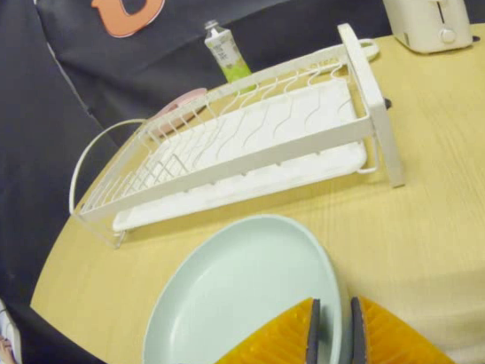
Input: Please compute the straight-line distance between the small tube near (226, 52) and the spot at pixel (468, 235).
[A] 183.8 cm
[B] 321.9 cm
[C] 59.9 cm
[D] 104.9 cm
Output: [C]
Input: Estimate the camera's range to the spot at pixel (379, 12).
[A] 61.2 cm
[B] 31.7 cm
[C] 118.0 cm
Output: [A]
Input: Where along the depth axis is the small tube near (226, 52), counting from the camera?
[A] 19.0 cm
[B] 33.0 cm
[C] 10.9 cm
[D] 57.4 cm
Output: [D]
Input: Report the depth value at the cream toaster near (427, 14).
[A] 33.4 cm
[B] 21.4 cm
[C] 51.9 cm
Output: [A]
